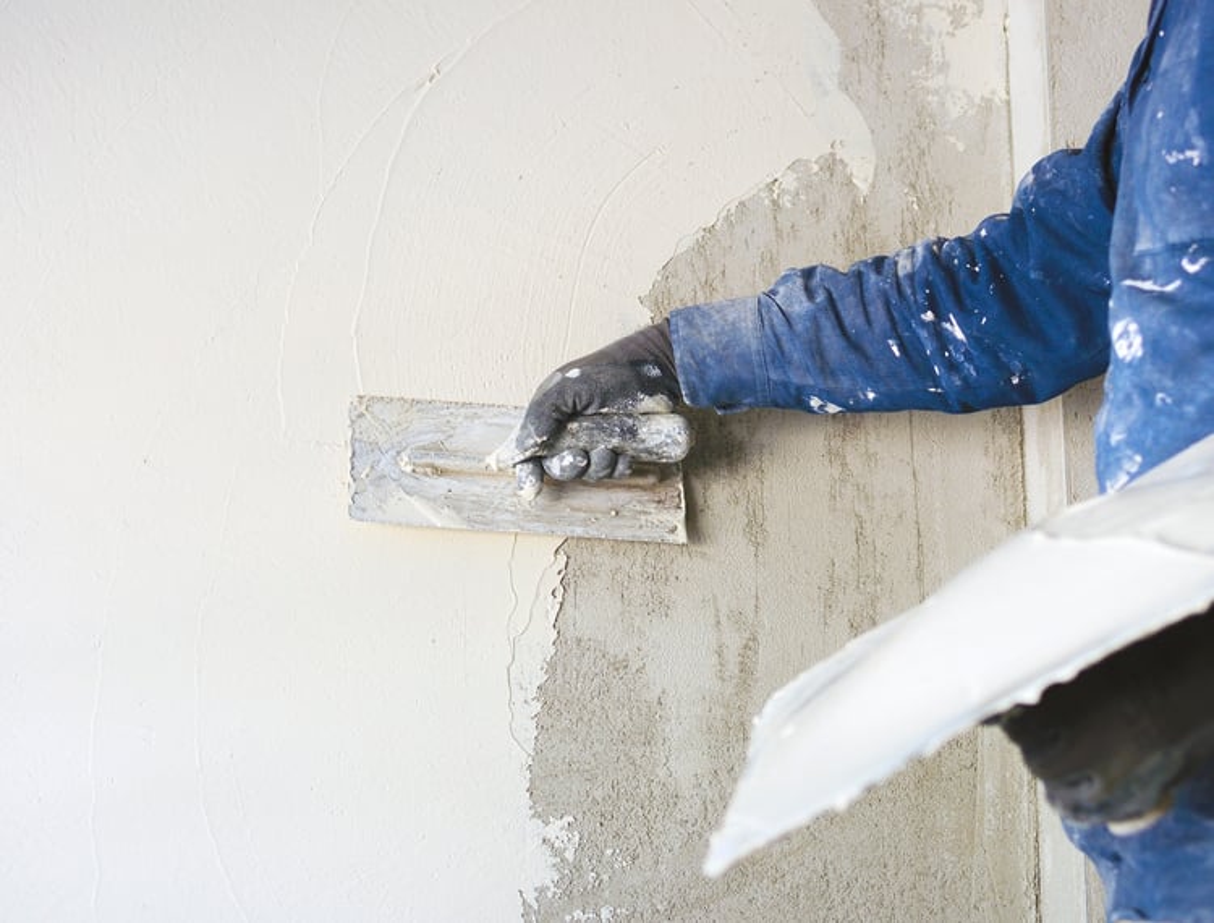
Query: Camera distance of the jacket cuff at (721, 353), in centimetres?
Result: Close to 154.3cm.
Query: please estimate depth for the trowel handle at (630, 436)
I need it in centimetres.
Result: Maybe 156.2cm.
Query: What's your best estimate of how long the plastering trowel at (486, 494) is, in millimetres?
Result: Around 284mm, longest side.
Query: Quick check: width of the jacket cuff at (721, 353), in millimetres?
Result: 90mm, roughly.
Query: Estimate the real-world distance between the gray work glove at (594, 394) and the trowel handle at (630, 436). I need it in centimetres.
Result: About 5.0cm, straight-line.
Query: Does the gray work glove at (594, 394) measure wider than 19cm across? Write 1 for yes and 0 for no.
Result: 0
